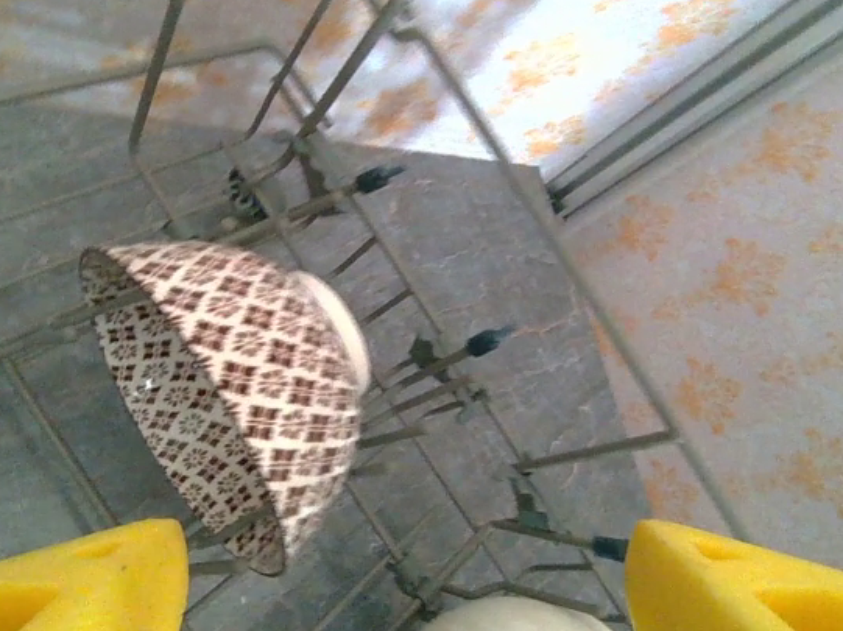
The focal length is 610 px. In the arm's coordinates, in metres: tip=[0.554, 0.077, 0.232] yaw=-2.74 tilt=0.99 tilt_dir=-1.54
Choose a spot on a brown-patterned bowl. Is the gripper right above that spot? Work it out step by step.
Brown-patterned bowl: at (237, 380)
Spot straight below the gripper: (171, 582)
Gap right in the picture ≈ -0.016 m (measured in the arm's xy plane; from this camera angle, the point appears right of the landing spot)
Gap up in the picture ≈ 0.042 m
Picture right, in the arm's axes = (cos(yaw), sin(yaw)) = (cos(-2.74), sin(-2.74)) = (-0.920, -0.391)
Picture up, in the arm's axes = (-sin(yaw), cos(yaw)) = (0.391, -0.920)
Move = gap right × picture right + gap up × picture up = -0.016 × (-0.920, -0.391) + 0.042 × (0.391, -0.920) = (0.031, -0.032) m
New position = tip + move = (0.554, 0.077) + (0.031, -0.032) = (0.585, 0.045) m
Length of the move = √(0.031² + (-0.032)²) = 0.045 m
Lined up (within 0.02 m)? 0.045 ≥ 0.02, so no
